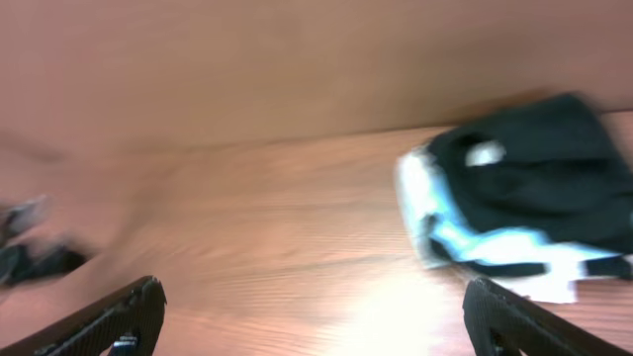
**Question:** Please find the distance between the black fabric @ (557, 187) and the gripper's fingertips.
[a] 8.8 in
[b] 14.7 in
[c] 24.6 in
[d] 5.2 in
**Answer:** [b]

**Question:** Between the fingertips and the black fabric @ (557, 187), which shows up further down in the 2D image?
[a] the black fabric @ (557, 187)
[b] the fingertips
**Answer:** [b]

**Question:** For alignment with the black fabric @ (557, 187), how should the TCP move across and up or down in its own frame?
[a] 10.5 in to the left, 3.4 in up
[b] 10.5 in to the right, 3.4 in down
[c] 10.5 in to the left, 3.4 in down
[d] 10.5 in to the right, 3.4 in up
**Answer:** [b]

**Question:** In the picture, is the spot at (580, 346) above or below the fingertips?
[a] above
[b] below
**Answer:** [b]

